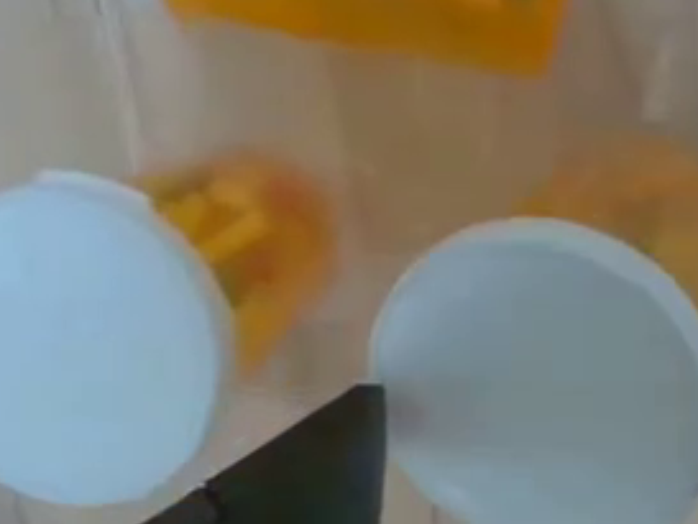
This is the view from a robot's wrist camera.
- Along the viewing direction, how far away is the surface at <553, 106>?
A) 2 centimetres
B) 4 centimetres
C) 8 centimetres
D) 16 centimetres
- D
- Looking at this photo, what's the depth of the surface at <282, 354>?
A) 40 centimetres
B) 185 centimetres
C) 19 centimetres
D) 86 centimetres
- C
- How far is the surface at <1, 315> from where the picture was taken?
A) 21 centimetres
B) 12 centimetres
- B
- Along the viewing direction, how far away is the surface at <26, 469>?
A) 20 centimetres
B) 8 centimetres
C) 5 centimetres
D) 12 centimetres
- D
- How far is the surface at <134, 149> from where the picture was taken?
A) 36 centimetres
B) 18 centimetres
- B
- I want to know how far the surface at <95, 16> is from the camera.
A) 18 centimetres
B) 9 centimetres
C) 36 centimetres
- A
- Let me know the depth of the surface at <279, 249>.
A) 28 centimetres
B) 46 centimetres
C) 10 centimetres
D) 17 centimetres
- D
